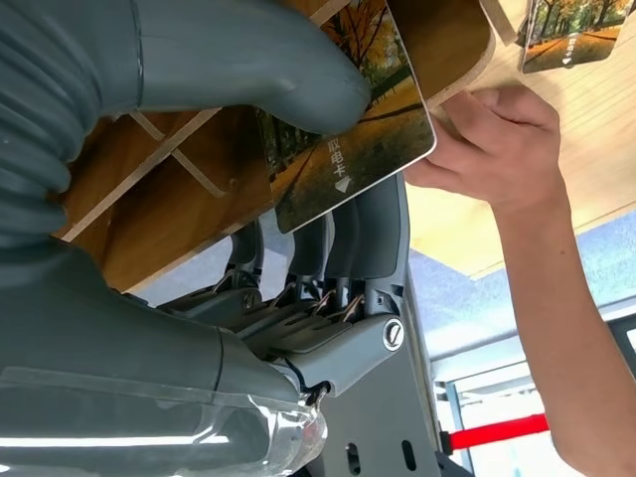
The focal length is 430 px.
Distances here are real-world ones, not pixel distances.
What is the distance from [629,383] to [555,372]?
55 millimetres

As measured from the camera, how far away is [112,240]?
0.223 meters

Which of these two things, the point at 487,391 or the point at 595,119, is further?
the point at 487,391

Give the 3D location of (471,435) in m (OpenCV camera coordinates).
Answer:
(0.413, 0.531, 1.122)

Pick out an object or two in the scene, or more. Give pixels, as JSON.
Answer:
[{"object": "card", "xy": [374, 148]}]

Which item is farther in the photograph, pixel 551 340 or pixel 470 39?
pixel 551 340

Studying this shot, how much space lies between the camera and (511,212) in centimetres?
33.3

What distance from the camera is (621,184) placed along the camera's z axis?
389mm

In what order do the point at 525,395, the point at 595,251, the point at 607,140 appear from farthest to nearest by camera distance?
1. the point at 525,395
2. the point at 595,251
3. the point at 607,140

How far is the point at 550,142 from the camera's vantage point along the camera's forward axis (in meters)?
0.292

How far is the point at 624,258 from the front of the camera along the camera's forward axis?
2.009m

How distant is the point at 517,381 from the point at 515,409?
0.612ft

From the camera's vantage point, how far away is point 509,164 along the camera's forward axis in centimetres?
29.3

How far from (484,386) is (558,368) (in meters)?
2.630

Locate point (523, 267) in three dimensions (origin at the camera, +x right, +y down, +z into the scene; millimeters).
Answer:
(166, 24, 338)

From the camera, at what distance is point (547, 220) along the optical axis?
32.5 centimetres

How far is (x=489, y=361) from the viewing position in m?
2.486

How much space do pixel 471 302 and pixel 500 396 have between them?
106.6 centimetres
